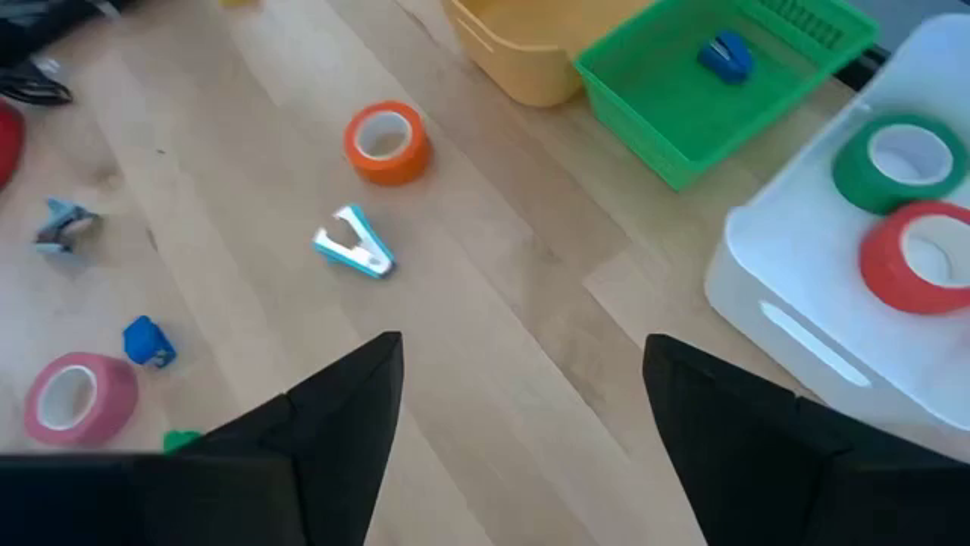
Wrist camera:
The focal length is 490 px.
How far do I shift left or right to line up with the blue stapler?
0.163 m right

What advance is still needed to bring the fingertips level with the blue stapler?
0.282 m

